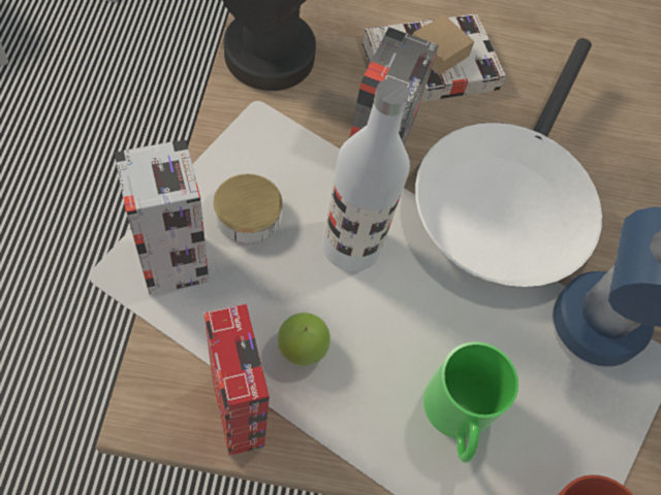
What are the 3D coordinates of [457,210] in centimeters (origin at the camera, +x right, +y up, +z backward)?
(16.5, 4.8, -99.0)

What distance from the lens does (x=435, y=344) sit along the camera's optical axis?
35.59 inches

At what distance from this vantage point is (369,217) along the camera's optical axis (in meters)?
0.82

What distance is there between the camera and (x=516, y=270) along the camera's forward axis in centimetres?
95.7

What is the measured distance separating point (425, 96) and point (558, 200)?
0.23 metres

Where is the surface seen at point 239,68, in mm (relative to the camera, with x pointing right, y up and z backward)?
(-125, 244, -1034)

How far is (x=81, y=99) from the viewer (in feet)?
6.93

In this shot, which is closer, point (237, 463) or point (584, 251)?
point (237, 463)

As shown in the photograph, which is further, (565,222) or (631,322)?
(565,222)

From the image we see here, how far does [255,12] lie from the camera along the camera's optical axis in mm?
940

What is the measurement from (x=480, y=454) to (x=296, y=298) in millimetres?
277

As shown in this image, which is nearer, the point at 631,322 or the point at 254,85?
the point at 631,322

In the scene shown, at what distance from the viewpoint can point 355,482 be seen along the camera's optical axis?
0.82m

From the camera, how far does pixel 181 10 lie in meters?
2.30

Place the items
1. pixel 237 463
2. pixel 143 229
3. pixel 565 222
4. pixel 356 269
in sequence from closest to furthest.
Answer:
1. pixel 143 229
2. pixel 237 463
3. pixel 356 269
4. pixel 565 222

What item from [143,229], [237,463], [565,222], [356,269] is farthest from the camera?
[565,222]

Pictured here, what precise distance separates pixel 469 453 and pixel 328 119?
1.620 ft

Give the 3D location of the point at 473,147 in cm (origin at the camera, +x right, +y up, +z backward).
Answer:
(19.3, 13.4, -102.2)

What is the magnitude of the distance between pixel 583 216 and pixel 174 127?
1.38 meters

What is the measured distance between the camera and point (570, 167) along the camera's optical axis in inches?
39.41

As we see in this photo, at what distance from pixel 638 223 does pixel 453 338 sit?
9.82 inches

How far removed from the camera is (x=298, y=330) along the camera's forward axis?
2.743 ft

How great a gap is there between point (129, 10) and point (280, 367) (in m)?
1.73
